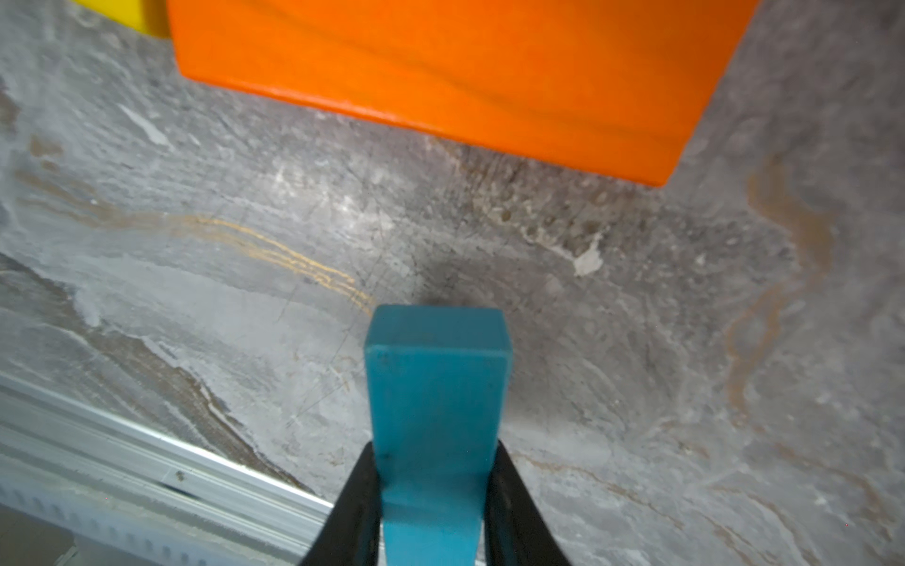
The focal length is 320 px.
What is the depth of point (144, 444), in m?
0.142
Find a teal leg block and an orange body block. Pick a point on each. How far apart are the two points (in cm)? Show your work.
Teal leg block: at (438, 352), depth ≈ 6.5 cm
Orange body block: at (576, 83), depth ≈ 5.1 cm
Offset in the image plane ≈ 4.8 cm
Depth offset = 6.5 − 5.1 = 1.4 cm
Total distance = √(offset in the image plane² + depth offset²) = √(4.8² + 1.4²) = 5.0 cm
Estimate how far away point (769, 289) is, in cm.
7.5
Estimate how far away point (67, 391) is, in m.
0.131
